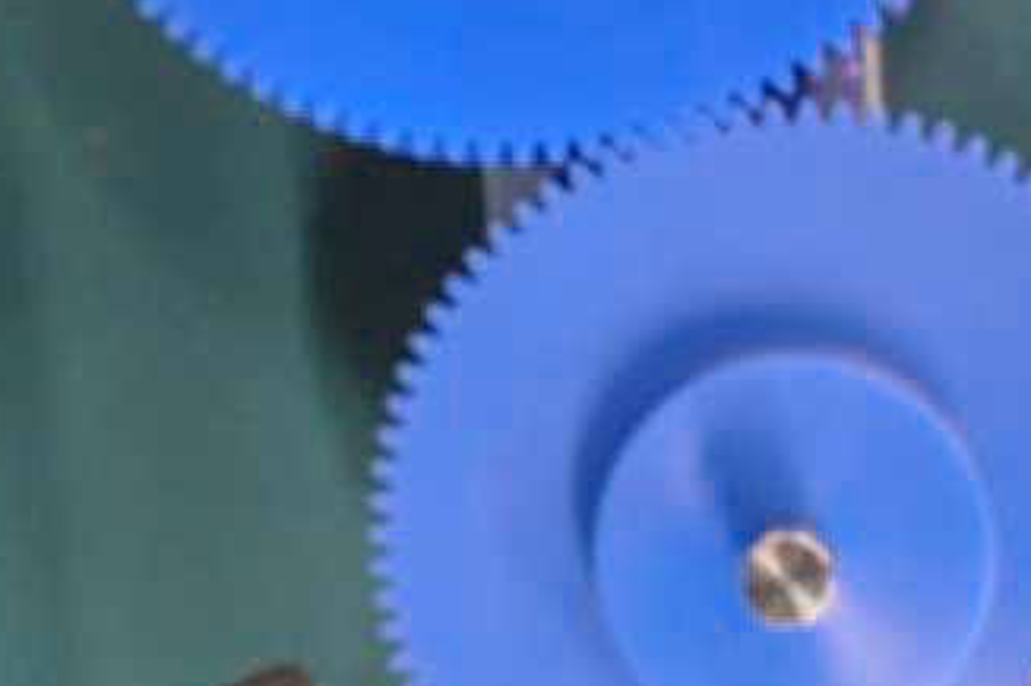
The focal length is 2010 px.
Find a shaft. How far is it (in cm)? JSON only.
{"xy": [792, 576], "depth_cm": 25.6}
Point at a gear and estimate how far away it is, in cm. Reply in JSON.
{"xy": [706, 349], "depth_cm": 27.8}
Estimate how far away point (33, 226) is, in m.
0.335
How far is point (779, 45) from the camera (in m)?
0.271
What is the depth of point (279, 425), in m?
0.339
